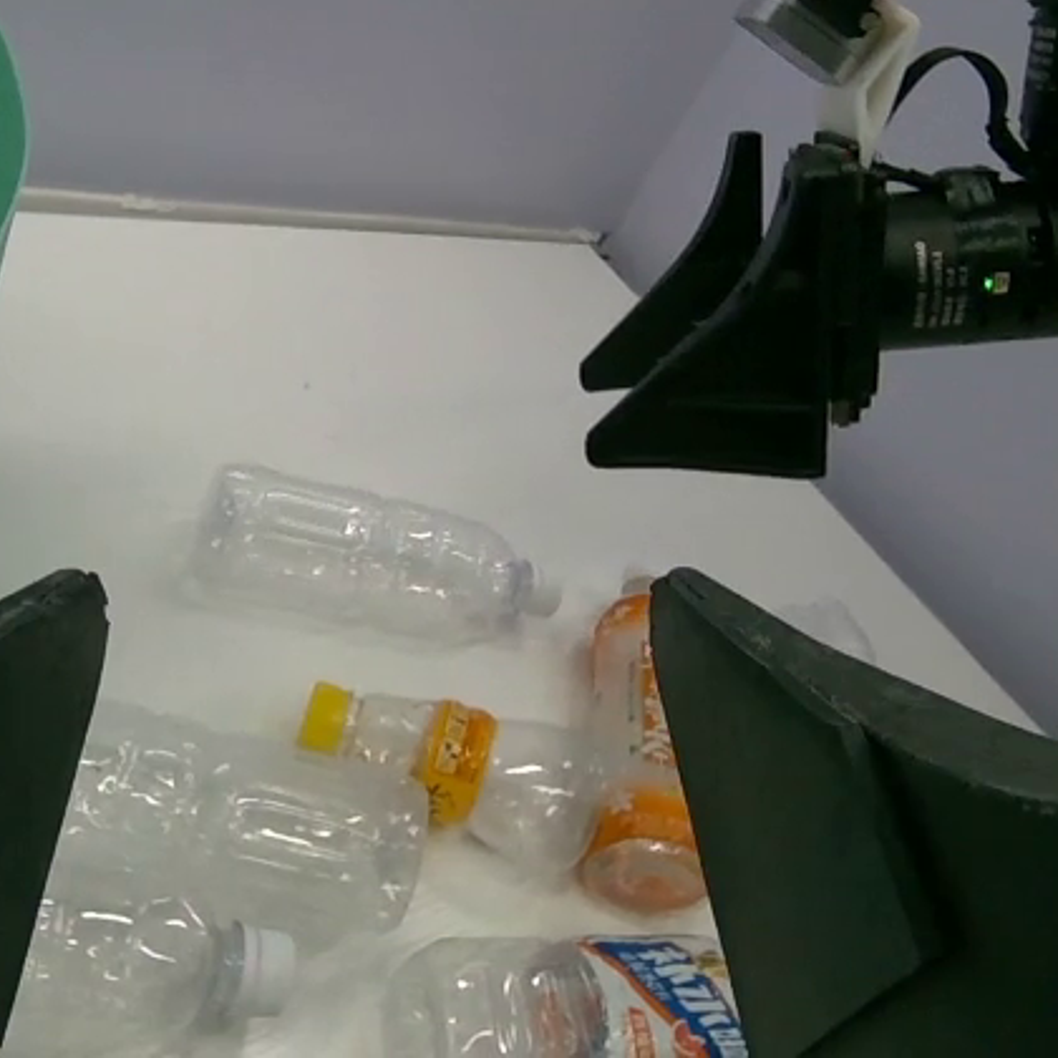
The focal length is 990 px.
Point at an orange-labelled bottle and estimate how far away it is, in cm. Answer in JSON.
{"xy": [641, 867], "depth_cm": 47.6}
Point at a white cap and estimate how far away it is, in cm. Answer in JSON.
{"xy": [265, 988], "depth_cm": 36.8}
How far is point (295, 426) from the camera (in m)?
0.645
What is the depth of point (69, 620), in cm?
13.1
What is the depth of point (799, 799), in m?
0.091
